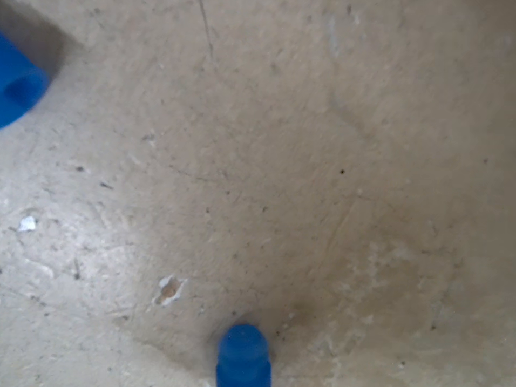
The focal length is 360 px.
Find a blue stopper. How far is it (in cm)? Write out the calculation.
Location: (244, 373)
Endpoints: (216, 373), (271, 373)
Size in the image = 271 − 216 = 55 px
True size ≈ 1.5 cm
Distance from the camera = focal length × true size ÷ size in the image = 360 × 1.5 ÷ 55 = 9.8 cm
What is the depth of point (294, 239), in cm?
9.9
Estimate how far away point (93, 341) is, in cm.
10.3
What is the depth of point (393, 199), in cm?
9.8
